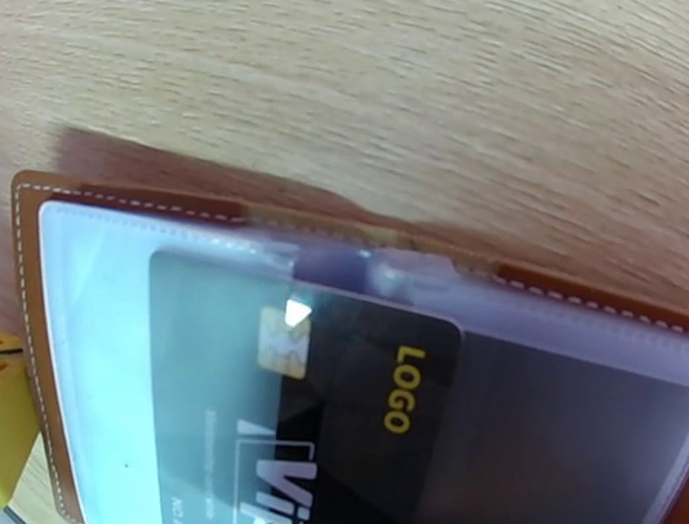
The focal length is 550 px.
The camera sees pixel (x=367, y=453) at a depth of 8.7 centimeters.
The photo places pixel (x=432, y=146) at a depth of 8.3 centimeters.
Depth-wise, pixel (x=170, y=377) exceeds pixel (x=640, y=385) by 2.8 centimeters.
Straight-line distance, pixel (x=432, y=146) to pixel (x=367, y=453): 5.1 centimeters.
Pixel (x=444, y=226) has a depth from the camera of 8.5 centimeters.
